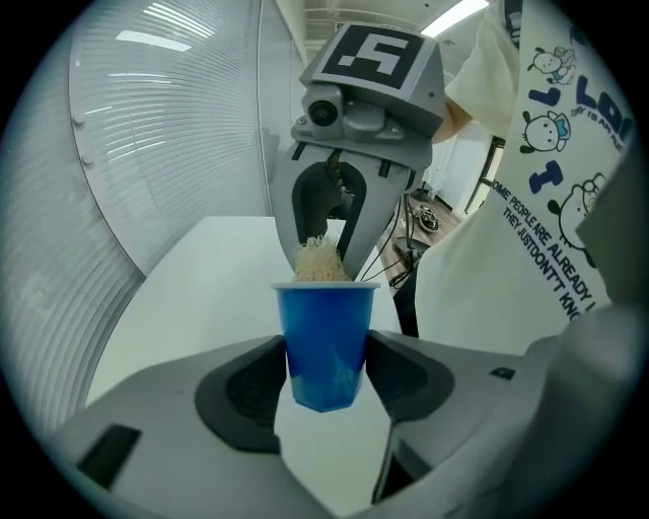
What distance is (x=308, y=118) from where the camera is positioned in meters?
0.082

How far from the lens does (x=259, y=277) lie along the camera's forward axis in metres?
0.302

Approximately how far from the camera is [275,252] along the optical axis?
14.13 inches

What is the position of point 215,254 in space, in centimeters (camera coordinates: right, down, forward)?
(-26.8, -0.4, 34.0)

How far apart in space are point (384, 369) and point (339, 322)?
34 millimetres

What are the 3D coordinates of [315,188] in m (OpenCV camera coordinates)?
(-0.005, -0.055, 0.116)

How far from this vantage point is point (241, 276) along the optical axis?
0.984 ft

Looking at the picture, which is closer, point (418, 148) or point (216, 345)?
point (418, 148)

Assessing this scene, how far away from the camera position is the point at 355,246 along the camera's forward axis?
94 mm

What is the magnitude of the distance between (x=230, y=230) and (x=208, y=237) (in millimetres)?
70

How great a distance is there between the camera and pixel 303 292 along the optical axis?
0.073 m

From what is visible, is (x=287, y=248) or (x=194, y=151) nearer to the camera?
(x=287, y=248)

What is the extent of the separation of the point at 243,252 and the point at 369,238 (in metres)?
0.341

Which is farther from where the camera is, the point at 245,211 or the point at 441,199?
the point at 441,199

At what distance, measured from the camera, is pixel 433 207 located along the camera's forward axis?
7.577 feet

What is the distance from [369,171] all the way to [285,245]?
0.250 ft

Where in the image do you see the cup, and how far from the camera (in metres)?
[325, 336], 0.071 metres

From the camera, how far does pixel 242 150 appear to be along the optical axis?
71.6 centimetres
